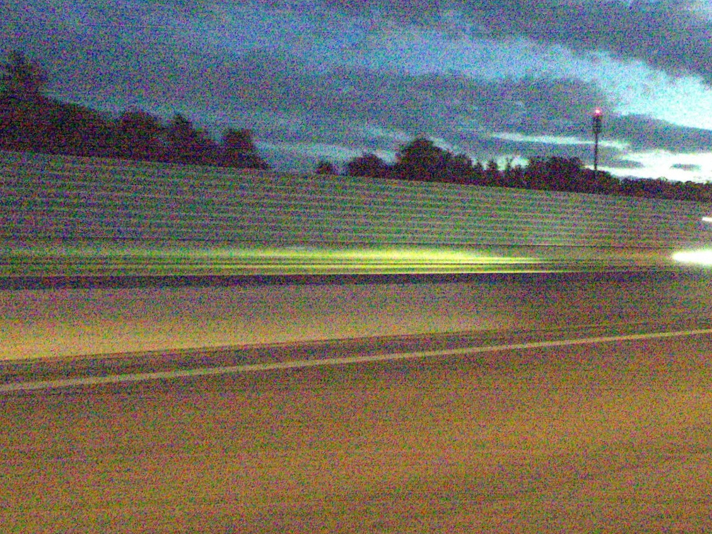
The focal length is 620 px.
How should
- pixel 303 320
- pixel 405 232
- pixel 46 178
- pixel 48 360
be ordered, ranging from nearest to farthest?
1. pixel 48 360
2. pixel 303 320
3. pixel 46 178
4. pixel 405 232

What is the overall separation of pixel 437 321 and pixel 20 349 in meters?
5.49

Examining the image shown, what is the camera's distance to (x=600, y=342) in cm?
943

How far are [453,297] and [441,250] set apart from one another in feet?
71.7

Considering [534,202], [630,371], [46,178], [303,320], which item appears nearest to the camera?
[630,371]

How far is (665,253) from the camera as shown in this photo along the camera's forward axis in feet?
124

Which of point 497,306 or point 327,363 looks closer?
point 327,363

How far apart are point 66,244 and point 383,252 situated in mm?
13204

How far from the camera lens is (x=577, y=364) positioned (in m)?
7.73

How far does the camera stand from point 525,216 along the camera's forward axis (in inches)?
1331

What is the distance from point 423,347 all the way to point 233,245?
1993 cm

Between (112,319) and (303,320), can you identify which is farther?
(303,320)

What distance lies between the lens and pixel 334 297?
929 centimetres

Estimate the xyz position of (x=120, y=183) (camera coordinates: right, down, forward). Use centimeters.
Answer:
(-924, -325, 2634)

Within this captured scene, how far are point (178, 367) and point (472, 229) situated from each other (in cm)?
2622

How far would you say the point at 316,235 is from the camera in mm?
29404

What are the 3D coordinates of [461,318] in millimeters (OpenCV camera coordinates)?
(1741, 803, 10051)

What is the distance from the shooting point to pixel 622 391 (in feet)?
20.6

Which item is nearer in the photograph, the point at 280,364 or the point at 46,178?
the point at 280,364

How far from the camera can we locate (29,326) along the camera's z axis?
791 centimetres

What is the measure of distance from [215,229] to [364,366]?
21.2m

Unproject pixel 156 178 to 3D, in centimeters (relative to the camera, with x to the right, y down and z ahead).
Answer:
(-804, -350, 2677)

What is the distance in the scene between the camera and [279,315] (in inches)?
354
